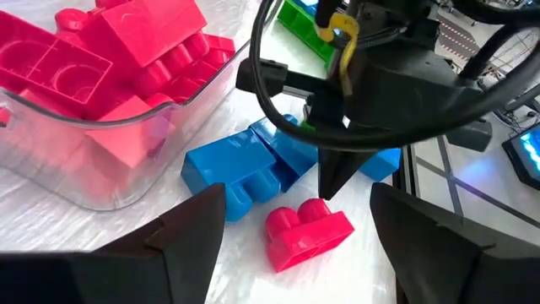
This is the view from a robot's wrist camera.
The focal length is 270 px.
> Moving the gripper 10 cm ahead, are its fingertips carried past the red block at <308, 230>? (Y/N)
Y
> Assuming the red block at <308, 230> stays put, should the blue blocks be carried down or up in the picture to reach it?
down
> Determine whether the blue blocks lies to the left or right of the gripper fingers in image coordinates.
left
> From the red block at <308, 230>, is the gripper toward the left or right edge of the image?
left
